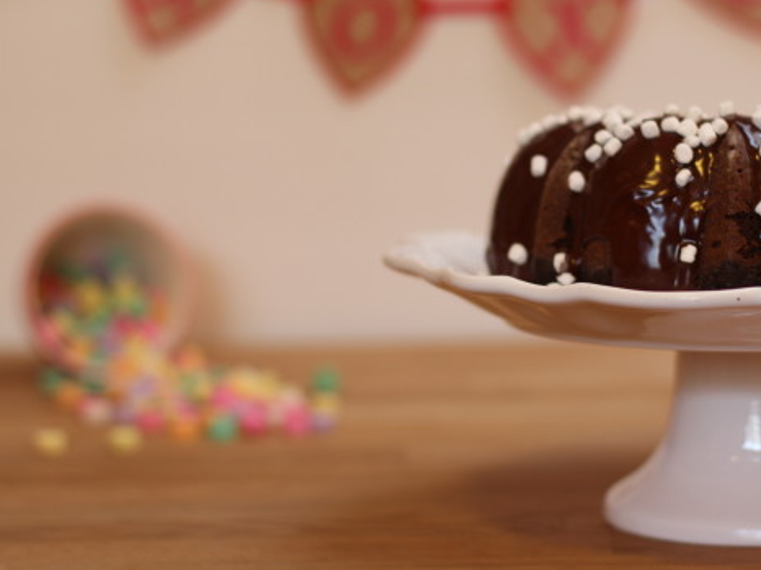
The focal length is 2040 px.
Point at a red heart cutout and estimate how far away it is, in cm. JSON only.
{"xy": [565, 28], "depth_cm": 132.4}
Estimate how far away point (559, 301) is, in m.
0.78
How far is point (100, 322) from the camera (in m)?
1.25
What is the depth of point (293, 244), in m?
1.35
